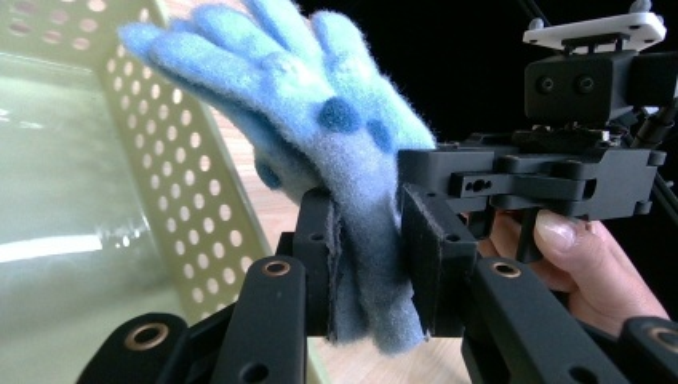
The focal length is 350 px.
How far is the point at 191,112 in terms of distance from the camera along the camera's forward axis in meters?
0.194

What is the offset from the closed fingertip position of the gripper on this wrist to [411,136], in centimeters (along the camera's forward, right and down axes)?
(1.6, 1.8, -2.8)

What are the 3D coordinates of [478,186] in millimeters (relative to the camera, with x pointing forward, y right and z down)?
(135, 54, -2)

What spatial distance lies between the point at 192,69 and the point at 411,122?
7.6 cm

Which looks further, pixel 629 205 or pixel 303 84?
pixel 629 205

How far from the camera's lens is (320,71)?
10.4 centimetres

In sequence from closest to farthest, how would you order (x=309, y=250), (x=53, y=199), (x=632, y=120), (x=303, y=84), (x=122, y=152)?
(x=309, y=250), (x=303, y=84), (x=632, y=120), (x=53, y=199), (x=122, y=152)

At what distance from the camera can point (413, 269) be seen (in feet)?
0.296

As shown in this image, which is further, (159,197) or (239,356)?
(159,197)

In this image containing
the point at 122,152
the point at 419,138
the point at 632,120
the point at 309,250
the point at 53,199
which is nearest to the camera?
the point at 309,250

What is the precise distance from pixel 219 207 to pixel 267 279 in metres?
0.131

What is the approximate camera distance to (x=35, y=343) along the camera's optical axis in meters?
0.159

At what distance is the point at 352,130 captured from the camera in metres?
0.096

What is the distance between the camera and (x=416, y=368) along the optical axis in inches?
13.65

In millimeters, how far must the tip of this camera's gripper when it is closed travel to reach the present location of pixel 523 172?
69

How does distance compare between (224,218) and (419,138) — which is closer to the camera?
(419,138)

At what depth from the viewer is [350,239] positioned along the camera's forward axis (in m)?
0.097

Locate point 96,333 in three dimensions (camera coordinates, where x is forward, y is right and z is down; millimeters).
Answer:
(176, -124, 72)

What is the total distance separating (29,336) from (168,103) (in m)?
0.134

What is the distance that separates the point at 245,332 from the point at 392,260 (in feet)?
0.172

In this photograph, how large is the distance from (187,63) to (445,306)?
91 millimetres

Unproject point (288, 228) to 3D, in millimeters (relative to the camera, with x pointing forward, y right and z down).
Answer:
(314, -46, 32)

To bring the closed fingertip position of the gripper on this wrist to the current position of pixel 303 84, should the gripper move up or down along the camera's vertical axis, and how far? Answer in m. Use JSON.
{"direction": "up", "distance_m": 0.037}

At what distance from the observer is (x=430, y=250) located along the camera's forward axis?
7.6 cm

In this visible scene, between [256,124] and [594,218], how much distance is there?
13.9cm

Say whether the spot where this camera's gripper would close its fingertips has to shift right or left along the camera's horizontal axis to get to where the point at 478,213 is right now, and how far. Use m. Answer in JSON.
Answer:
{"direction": "right", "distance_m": 0.055}

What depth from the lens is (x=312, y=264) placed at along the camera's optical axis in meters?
0.075
